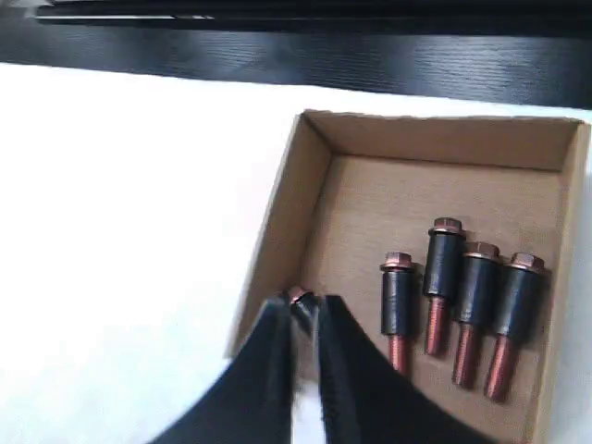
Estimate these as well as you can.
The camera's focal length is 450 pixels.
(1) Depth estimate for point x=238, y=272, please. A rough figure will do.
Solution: about 31 cm
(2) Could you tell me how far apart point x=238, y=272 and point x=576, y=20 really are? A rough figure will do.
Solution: about 27 cm
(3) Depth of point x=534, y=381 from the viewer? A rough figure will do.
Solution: about 22 cm
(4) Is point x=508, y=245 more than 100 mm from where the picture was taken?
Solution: yes
